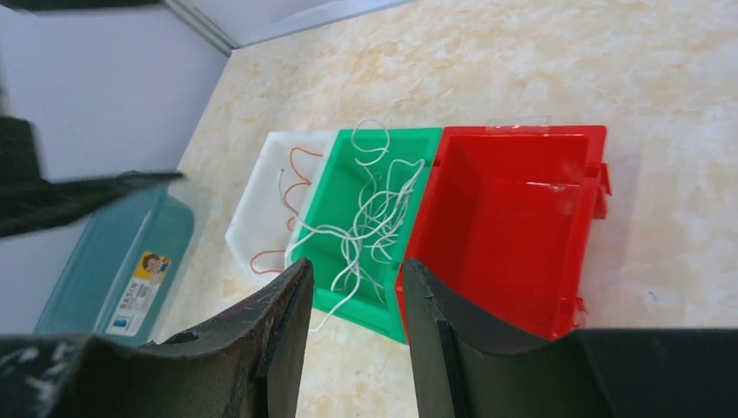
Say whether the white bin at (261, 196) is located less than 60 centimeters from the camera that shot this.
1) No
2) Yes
2)
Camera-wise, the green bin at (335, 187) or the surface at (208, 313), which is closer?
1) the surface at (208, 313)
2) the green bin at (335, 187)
2)
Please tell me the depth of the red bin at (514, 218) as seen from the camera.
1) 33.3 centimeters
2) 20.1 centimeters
1)
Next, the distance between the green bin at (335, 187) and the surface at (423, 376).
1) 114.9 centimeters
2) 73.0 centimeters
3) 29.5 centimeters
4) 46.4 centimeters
3)
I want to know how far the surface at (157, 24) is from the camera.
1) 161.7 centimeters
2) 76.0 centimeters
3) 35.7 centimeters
2)
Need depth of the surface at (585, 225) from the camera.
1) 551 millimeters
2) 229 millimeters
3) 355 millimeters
2)
